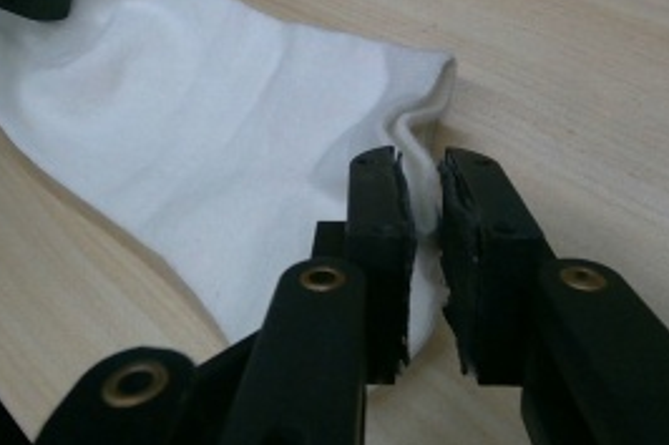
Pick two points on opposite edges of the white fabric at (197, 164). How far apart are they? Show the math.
Real size ≈ 8.2 cm
Endpoints: (169, 262), (243, 6)
Size in pixels = √((243 − 169)² + (262 − 6)²) = 266 px
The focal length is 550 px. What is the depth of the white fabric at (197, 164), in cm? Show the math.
Distance = focal length × real size / size in pixels = 550 × 8.2 / 266 = 17.0 cm
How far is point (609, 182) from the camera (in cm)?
13.6
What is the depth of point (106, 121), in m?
0.18
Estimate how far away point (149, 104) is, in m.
0.17
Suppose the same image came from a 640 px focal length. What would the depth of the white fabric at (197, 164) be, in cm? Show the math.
Distance = focal length × real size / size in pixels = 640 × 8.2 / 266 = 19.7 cm
